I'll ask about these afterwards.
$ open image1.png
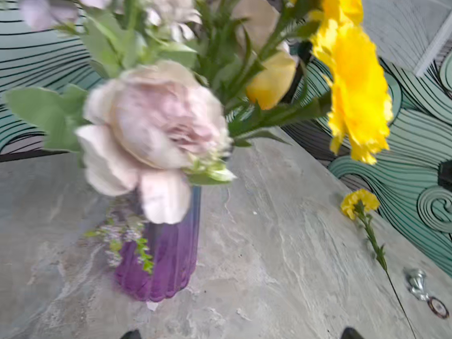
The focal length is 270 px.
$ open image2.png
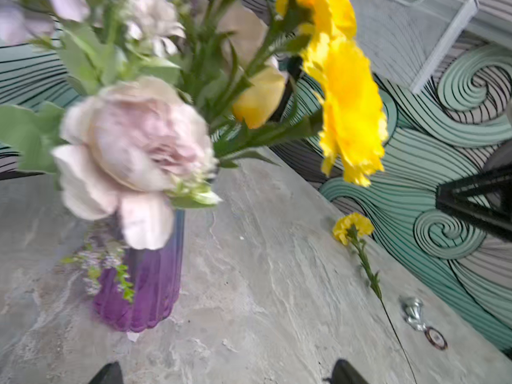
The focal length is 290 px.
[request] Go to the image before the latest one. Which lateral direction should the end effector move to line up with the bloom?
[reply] Left.
